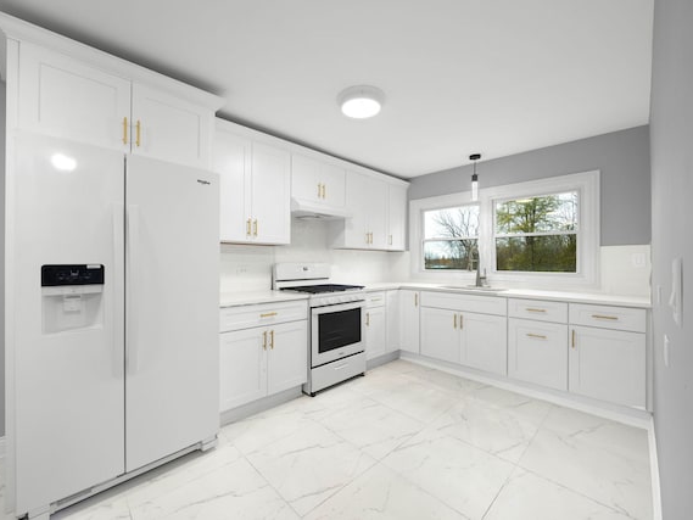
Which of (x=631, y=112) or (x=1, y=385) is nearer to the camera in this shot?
(x=1, y=385)

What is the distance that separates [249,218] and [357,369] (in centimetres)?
194

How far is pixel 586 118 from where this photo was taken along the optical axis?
288 centimetres

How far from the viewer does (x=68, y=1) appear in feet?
4.98

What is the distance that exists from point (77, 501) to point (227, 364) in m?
1.06

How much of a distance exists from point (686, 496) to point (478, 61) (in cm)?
221

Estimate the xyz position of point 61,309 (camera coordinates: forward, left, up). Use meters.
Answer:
(1.57, 1.45, -0.25)

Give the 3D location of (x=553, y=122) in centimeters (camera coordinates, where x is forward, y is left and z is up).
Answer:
(294, -184, 123)

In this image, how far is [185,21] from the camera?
5.51 ft

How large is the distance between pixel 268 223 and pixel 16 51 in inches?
74.1

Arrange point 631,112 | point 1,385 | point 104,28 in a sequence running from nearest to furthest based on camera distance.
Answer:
point 104,28, point 1,385, point 631,112

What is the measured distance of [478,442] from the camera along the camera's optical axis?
7.55 feet

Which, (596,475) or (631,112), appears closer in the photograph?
(596,475)

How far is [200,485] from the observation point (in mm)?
1810

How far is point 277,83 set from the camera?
7.44ft

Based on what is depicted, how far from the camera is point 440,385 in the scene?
3.33 m

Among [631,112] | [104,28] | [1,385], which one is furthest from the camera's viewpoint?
[631,112]

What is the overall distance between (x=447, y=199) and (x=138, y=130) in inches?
139

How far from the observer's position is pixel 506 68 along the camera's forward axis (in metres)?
2.13

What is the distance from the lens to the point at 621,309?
269 cm

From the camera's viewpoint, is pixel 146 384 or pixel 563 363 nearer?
pixel 146 384

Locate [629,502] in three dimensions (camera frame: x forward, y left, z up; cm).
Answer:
(177, -150, -129)

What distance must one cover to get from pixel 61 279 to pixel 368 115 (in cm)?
223
